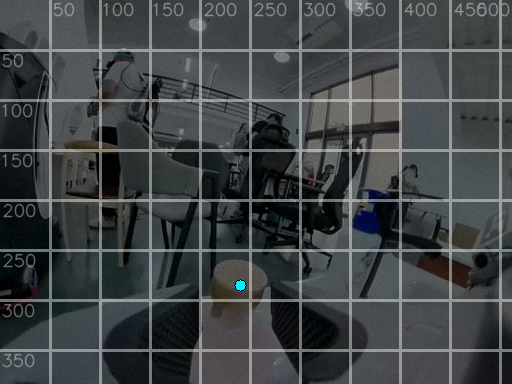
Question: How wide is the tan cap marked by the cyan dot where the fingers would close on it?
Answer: 23 mm

